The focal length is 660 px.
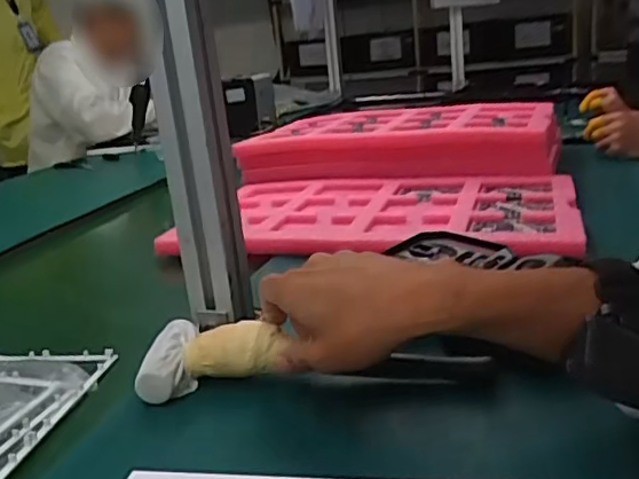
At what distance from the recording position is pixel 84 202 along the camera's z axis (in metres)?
1.51

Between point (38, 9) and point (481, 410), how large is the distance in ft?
8.48

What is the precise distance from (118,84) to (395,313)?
1.50 meters

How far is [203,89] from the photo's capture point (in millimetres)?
487

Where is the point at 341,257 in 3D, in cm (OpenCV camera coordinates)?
(1.4, 1.1, 42.0)

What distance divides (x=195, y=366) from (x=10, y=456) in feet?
0.42

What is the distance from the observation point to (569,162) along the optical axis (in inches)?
46.59

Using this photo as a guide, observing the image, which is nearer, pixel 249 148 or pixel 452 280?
pixel 452 280

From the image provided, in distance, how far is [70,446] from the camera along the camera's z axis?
1.433ft

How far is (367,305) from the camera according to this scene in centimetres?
36.9

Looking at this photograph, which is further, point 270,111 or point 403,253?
point 270,111

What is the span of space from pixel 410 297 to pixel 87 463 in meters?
0.23

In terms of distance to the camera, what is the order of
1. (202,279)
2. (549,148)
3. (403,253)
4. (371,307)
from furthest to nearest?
1. (549,148)
2. (403,253)
3. (202,279)
4. (371,307)

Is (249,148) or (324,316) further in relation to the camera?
(249,148)

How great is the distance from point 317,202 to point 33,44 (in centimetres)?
206.8

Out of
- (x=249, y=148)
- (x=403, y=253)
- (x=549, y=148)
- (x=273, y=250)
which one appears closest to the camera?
(x=403, y=253)

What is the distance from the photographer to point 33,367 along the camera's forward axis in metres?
0.54

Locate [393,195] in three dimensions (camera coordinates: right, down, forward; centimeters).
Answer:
(10.1, -6.1, 90.6)

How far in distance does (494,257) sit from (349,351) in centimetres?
29.0

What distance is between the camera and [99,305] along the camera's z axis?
884 millimetres

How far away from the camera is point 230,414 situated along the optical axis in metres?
0.46

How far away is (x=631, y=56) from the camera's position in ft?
6.45

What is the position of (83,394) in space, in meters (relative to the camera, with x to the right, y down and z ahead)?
(-0.178, 0.117, 0.498)
